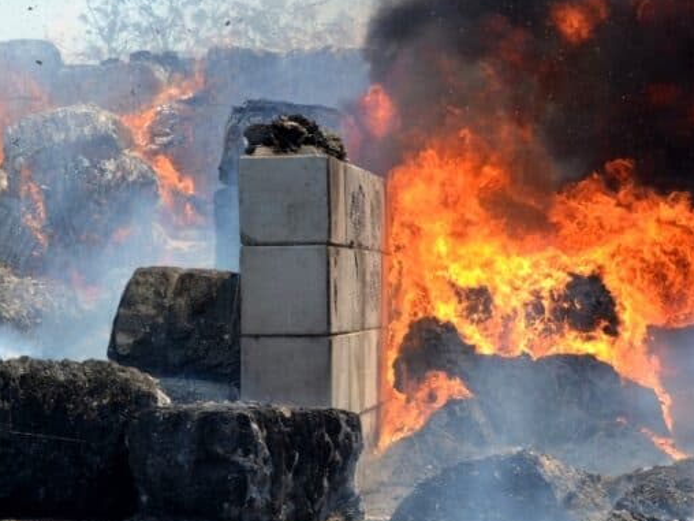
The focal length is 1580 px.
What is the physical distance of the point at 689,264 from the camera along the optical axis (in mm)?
20418

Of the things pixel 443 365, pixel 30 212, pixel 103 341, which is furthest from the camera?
pixel 30 212

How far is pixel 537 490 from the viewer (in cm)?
1249

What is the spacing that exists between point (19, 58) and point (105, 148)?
12348mm

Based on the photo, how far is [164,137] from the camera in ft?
135

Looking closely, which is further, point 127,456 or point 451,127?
point 451,127

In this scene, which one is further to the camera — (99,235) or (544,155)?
(99,235)

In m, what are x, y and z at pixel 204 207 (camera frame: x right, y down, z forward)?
(-3.49, -1.30, 38.53)

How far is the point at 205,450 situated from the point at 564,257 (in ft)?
29.5

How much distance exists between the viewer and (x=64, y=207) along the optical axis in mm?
32972

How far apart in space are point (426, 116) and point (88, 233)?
1337cm

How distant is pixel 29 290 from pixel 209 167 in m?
13.8

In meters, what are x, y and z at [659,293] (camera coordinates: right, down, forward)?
(3.93, 0.41, 20.02)

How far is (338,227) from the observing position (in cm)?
1480

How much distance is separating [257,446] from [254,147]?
159 inches

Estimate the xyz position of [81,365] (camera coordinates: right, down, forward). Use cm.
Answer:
(-211, 83, 1252)

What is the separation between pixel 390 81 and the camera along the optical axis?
2323cm

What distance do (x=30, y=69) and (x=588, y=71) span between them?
2619cm

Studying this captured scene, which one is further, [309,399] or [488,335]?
[488,335]

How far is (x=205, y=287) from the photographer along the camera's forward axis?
1525 centimetres

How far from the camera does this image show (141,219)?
33.8 m

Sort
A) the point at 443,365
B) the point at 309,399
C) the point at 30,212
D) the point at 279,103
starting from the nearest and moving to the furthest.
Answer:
the point at 309,399, the point at 443,365, the point at 279,103, the point at 30,212

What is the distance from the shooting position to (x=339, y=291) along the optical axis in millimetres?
14933
